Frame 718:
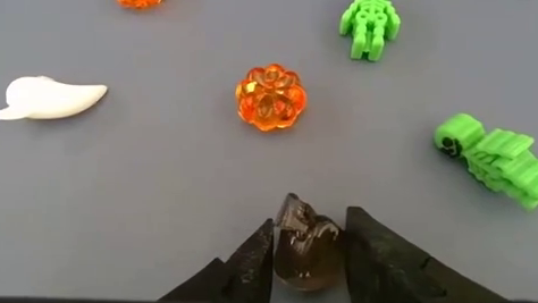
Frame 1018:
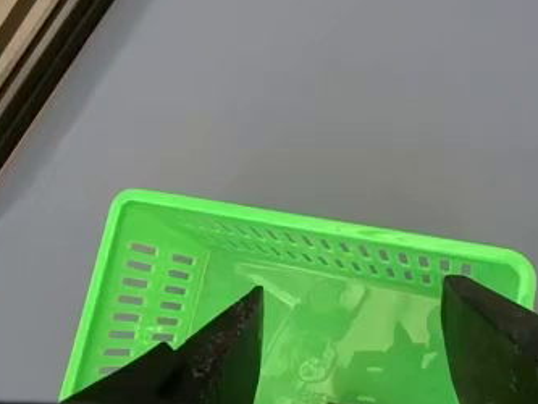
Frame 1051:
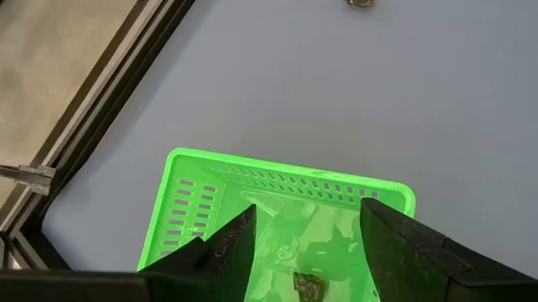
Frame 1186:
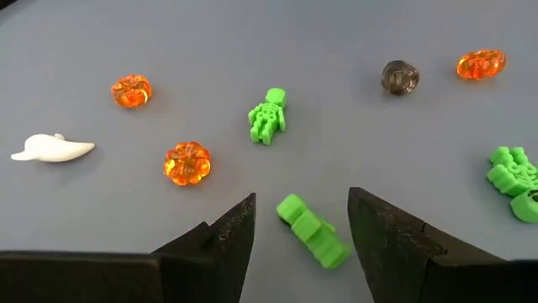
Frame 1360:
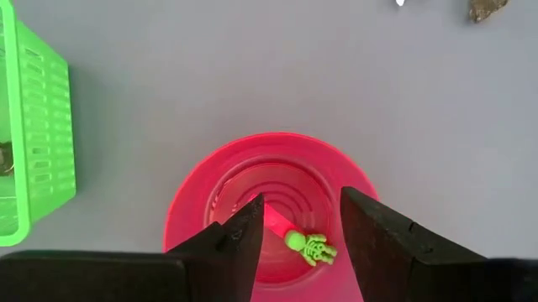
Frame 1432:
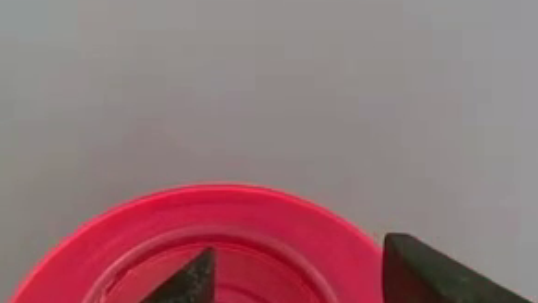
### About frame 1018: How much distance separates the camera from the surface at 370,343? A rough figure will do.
214 mm

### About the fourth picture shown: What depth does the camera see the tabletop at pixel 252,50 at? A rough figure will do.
202 mm

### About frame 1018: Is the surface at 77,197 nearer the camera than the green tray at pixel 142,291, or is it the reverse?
The green tray at pixel 142,291

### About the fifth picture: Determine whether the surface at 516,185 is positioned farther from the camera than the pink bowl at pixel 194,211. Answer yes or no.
Yes

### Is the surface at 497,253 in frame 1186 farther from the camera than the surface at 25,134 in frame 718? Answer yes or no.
No

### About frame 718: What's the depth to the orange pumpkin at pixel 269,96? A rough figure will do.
122 mm

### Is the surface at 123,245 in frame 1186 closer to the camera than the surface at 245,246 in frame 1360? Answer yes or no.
No

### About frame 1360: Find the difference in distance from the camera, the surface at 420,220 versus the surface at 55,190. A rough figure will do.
46 mm

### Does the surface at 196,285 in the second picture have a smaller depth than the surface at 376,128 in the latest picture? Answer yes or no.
No

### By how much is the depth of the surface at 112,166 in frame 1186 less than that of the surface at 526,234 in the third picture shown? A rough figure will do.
29 mm

